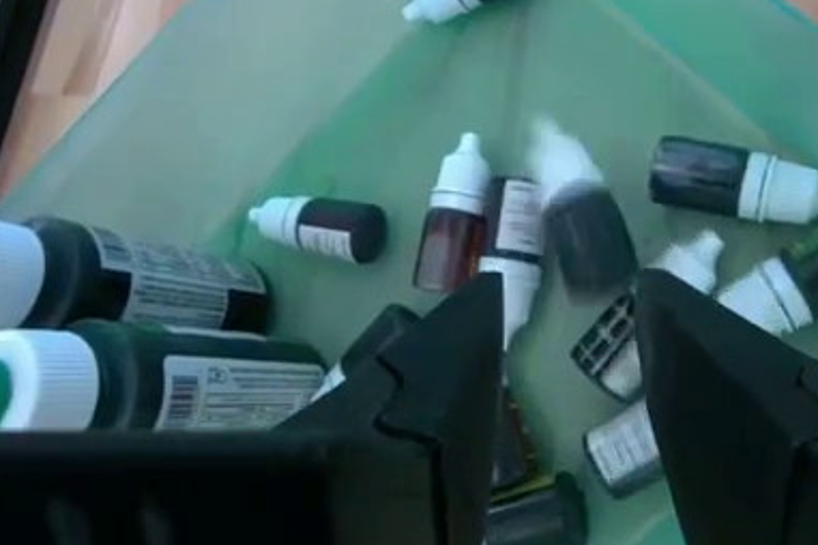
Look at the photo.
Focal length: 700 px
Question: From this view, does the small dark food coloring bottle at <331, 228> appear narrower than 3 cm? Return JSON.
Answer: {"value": true}

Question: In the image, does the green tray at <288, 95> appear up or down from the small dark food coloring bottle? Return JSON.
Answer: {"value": "up"}

